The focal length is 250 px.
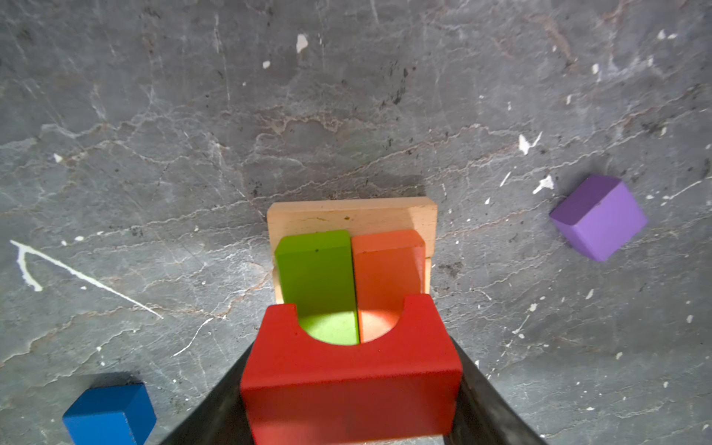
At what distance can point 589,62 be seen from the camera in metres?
0.11

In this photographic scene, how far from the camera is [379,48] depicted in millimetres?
104

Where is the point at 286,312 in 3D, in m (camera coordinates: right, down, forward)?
(-0.025, 0.034, 0.088)

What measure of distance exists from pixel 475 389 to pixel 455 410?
13 mm

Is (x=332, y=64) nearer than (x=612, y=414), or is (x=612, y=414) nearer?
(x=332, y=64)

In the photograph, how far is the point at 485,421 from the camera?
0.06 metres

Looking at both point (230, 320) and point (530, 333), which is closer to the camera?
point (230, 320)

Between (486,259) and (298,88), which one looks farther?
(486,259)

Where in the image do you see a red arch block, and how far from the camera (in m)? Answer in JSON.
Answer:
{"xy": [350, 369], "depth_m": 0.069}

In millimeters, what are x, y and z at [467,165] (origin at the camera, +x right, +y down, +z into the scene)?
(54, -20, 123)

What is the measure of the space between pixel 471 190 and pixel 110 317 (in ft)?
0.64

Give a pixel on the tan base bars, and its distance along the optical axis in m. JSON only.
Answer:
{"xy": [350, 216], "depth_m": 0.109}

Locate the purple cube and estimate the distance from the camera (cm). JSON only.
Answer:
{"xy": [599, 216], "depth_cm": 12.0}

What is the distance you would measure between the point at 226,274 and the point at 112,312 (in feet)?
0.20

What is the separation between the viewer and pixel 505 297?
0.15 meters

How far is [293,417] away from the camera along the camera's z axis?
0.07m

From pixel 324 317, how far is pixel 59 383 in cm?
16.1

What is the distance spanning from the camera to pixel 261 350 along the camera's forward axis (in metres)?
0.07

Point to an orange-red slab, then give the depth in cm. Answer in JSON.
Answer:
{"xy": [385, 265], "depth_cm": 10.0}

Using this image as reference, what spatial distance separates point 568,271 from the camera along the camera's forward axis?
5.80 inches

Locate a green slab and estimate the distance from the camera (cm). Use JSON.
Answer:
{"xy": [316, 265], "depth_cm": 9.8}

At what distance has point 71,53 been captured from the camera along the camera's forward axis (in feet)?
0.31
